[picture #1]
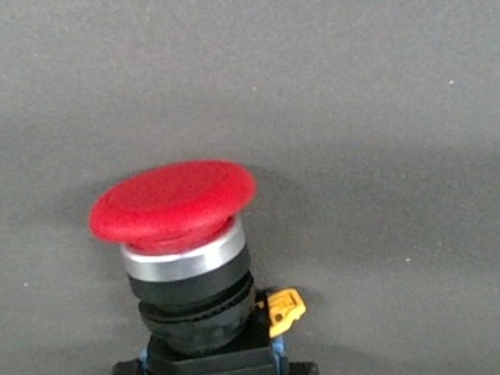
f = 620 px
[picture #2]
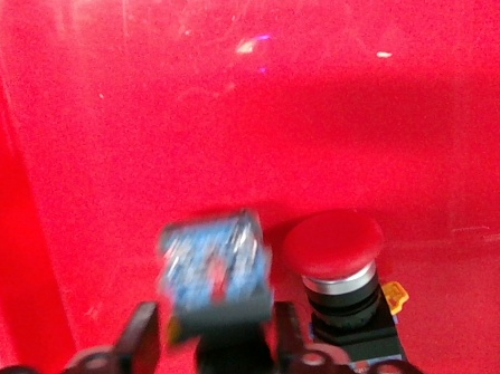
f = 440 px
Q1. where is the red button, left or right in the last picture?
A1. right

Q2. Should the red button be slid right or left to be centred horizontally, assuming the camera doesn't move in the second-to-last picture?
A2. right

